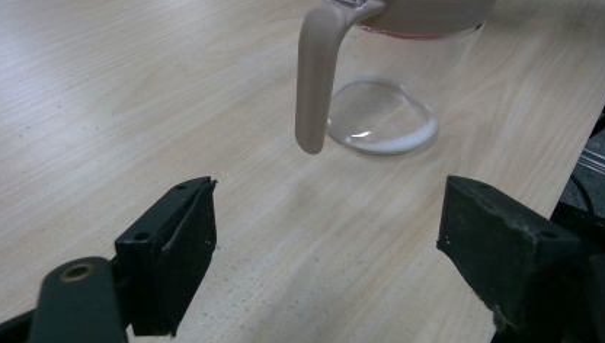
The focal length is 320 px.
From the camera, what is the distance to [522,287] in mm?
64

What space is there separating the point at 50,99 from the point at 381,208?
233mm

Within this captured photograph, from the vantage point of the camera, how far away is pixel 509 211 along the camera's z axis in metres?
0.072

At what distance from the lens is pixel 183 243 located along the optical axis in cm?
7.6

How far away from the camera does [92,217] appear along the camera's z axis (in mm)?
161

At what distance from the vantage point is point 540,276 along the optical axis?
62 millimetres

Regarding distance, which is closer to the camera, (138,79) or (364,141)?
(364,141)

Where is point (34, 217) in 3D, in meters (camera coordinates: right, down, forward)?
(-0.136, 0.023, 0.160)

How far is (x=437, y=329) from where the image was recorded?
0.132 meters

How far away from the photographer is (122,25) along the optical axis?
286mm

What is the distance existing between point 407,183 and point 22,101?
0.854 ft

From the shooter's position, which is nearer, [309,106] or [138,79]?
[309,106]

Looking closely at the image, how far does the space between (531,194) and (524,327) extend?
0.466 feet

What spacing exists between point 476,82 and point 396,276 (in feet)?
0.591

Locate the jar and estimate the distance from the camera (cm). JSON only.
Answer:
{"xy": [381, 118], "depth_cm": 17.4}

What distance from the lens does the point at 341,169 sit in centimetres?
18.6

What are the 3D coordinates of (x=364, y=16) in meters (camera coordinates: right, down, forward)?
(0.023, -0.058, 0.118)
